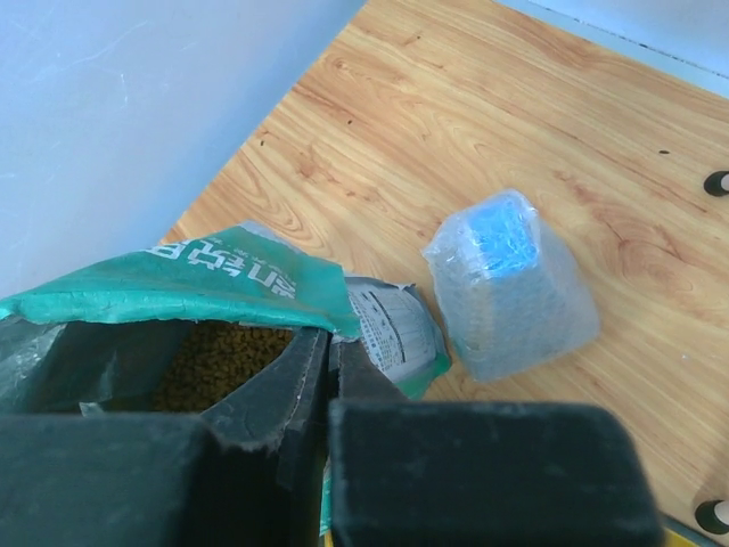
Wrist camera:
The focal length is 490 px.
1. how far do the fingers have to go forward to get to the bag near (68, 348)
about 0.7cm
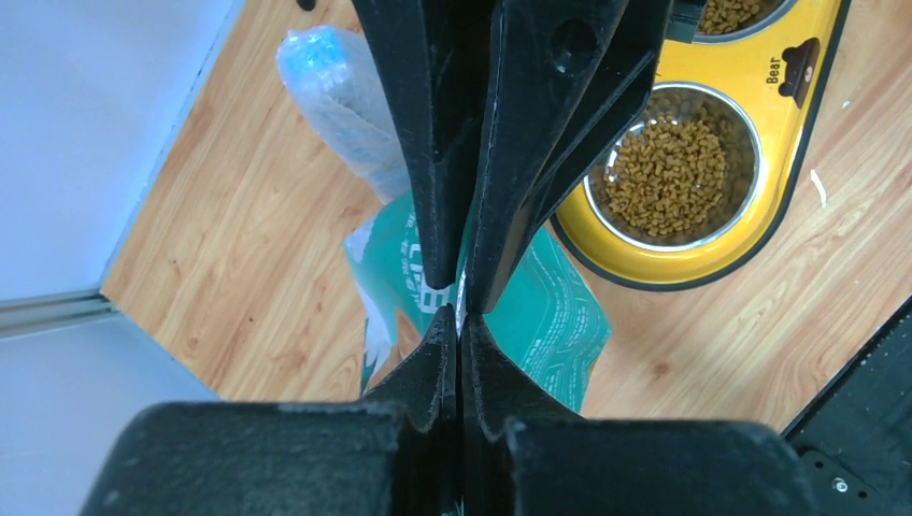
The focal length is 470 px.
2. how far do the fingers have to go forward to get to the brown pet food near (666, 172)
about 23.2cm
